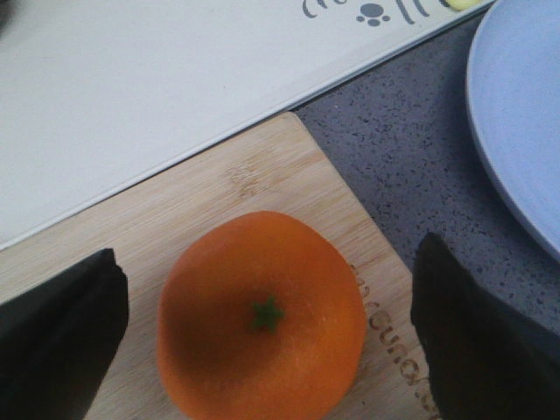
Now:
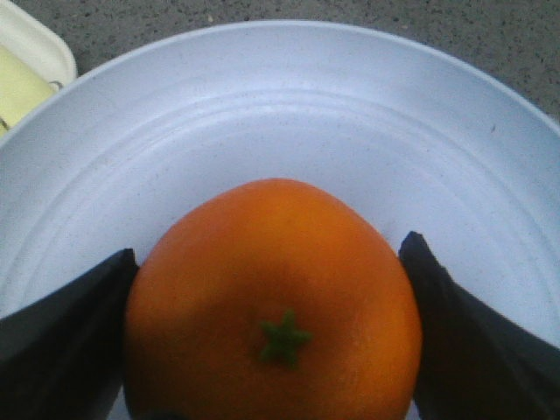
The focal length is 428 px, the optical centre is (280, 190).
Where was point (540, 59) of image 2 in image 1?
out of view
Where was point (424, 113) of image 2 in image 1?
out of view
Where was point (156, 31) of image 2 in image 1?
out of view
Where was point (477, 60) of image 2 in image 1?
out of view
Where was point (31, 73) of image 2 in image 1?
out of view
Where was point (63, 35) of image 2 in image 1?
out of view
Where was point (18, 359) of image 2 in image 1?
on the gripper
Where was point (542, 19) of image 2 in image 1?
out of view
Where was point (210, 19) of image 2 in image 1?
out of view
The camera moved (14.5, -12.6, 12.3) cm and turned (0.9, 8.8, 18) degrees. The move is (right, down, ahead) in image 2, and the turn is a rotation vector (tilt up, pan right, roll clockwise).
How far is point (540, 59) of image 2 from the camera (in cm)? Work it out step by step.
Same point in image 1: out of view, so can't triangulate
Depth ~ 20.1 cm
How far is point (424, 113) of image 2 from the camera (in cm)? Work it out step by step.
Same point in image 1: out of view, so can't triangulate
Depth ~ 17.0 cm
